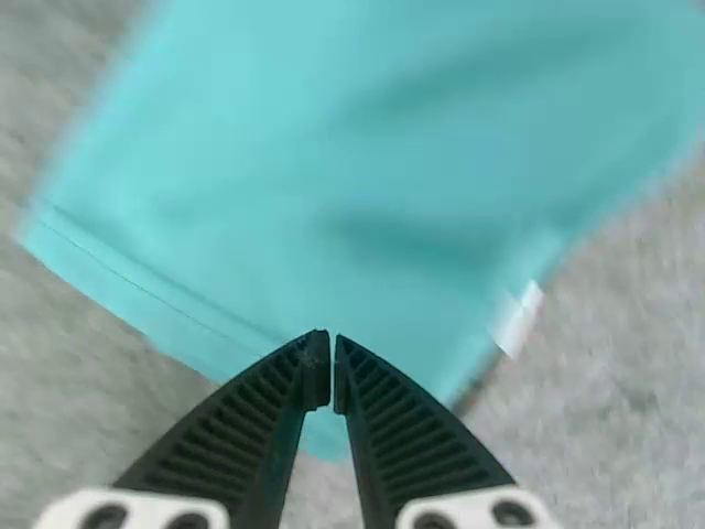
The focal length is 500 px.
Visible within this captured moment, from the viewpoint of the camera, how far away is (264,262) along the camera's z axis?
8.16 inches

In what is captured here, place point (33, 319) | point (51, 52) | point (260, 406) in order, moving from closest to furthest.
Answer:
point (260, 406)
point (51, 52)
point (33, 319)

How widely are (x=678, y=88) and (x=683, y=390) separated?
0.461 ft

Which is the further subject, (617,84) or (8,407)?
(8,407)

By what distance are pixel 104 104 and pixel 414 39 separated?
0.118 metres

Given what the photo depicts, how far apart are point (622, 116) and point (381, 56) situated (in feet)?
0.323

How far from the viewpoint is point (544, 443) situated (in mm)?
245

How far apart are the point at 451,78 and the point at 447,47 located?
0.011 meters

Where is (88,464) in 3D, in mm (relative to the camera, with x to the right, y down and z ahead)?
(-129, 93, 233)

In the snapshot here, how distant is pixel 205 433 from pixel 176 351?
0.137 m

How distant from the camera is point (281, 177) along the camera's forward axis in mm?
197

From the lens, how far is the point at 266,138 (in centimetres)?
19.3

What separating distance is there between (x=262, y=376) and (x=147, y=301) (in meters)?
0.120

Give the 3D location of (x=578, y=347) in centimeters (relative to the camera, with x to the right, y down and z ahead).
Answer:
(9.9, 3.8, 22.9)

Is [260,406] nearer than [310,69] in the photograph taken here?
Yes

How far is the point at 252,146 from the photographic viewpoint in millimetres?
193

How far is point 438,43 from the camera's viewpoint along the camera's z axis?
0.610 feet

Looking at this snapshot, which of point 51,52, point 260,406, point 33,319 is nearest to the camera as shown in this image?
point 260,406

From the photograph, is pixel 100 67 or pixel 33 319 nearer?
pixel 100 67

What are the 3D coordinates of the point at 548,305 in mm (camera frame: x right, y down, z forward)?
(82, 18, 222)

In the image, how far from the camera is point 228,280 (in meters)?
0.209

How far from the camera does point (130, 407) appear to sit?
22.5cm

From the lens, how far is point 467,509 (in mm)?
73
